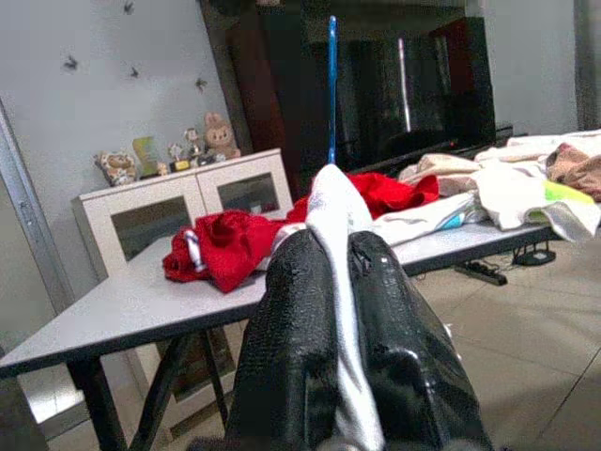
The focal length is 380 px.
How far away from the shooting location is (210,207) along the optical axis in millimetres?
1437

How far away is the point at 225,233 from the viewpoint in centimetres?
60.8

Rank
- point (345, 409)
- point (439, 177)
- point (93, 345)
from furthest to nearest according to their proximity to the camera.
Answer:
point (439, 177) → point (93, 345) → point (345, 409)

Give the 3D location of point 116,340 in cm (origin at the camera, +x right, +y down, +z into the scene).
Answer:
(-23.0, 14.0, 45.5)

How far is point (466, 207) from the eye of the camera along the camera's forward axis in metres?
0.57

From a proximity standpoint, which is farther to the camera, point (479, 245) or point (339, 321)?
point (479, 245)

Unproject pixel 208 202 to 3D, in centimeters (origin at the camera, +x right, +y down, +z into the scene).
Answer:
(-37.1, -8.4, 143.4)

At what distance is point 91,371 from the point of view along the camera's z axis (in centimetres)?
49.1

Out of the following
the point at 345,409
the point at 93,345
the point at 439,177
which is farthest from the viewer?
the point at 439,177

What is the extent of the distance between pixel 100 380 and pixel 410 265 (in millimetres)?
438

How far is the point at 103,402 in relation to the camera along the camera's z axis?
20.34 inches

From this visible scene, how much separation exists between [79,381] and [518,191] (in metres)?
0.65

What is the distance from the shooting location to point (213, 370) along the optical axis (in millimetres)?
1235

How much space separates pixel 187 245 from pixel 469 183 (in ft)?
1.57

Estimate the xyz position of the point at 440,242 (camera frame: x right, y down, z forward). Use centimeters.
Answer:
(18.4, 2.5, 51.9)

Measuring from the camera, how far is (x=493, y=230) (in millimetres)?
521

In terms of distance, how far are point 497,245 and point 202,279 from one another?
43.6 cm

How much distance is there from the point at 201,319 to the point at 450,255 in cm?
32.4

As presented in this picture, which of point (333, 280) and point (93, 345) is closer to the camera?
point (333, 280)

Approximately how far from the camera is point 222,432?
1.36 m

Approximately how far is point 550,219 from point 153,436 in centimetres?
67.9

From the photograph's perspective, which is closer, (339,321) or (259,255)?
(339,321)

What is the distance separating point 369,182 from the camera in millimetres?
788
